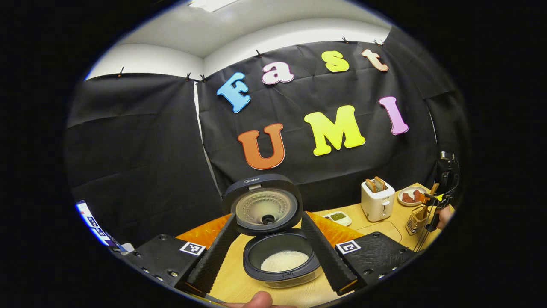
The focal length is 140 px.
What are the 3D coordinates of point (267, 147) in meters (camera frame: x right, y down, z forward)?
(-0.029, -0.045, 0.865)

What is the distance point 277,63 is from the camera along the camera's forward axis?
2.680 feet

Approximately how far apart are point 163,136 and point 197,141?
0.913 feet

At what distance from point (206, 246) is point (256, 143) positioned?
83.3cm

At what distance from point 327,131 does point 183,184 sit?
973 millimetres

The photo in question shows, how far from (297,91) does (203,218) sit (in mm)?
1170

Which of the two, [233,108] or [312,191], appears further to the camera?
[233,108]

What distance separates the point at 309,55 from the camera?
747 millimetres

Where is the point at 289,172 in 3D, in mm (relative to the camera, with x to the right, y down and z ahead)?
(103, 123, 806)

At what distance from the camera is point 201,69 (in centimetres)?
133.9

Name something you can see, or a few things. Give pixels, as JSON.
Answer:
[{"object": "wire chopstick holder", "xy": [417, 220]}, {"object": "rice cooker", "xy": [280, 256]}]

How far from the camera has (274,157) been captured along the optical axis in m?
0.847

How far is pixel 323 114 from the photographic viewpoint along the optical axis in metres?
0.751

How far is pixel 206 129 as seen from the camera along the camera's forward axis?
3.180ft

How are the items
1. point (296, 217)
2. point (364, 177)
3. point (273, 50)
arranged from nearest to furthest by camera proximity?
point (296, 217)
point (364, 177)
point (273, 50)

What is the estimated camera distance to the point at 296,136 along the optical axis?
808 millimetres

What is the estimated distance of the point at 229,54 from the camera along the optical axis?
1.208m
